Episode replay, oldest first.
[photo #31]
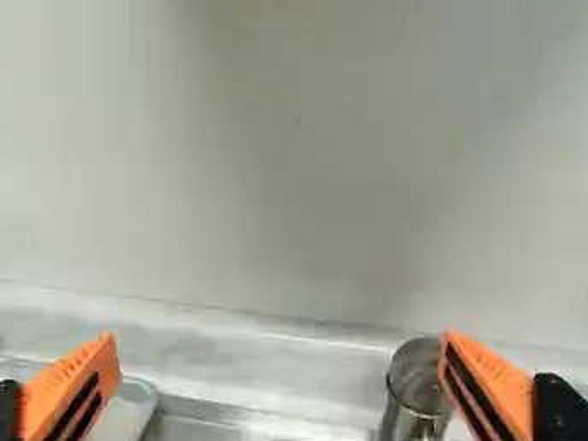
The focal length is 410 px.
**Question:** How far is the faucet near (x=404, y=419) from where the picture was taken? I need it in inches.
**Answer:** 10.6

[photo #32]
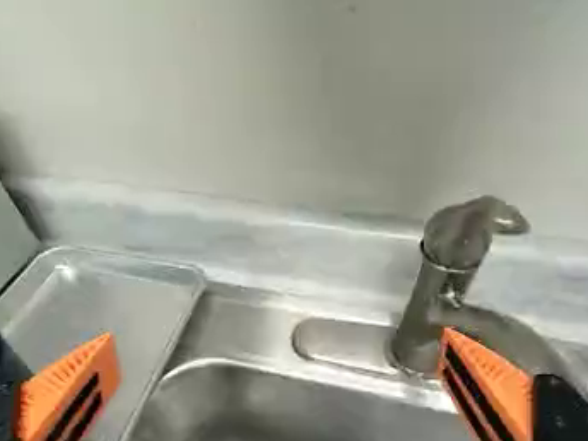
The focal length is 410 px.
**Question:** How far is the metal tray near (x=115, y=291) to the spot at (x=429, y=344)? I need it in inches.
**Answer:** 14.7

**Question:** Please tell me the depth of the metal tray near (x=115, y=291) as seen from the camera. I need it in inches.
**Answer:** 19.6

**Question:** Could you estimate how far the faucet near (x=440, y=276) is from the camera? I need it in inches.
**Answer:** 12.4

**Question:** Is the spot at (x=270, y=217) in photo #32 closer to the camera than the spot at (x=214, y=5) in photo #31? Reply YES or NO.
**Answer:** NO

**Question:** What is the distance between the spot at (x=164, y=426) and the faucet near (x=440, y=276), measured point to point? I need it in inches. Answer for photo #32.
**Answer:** 13.0

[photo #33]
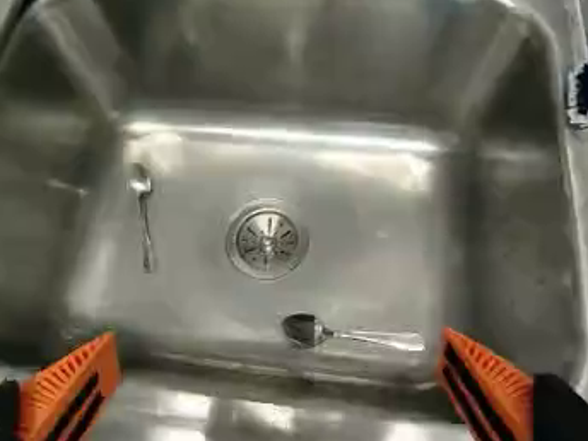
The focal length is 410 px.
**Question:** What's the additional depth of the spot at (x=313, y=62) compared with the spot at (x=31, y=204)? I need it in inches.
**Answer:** 3.0

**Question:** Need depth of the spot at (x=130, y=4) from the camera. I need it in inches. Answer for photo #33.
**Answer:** 18.5

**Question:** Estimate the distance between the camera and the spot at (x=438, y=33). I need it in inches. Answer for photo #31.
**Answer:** 10.0

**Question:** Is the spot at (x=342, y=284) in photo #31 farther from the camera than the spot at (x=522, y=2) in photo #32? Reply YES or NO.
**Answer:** YES

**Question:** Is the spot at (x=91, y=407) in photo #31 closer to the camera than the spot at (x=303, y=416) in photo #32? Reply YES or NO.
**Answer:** YES

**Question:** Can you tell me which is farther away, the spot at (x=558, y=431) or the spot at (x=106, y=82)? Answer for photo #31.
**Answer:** spot at (x=106, y=82)

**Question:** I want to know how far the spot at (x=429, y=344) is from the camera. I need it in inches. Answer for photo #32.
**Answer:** 14.0

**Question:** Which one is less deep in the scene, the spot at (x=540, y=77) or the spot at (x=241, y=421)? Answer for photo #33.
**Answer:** spot at (x=241, y=421)

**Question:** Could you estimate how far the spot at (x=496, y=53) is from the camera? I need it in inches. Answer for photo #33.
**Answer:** 17.7

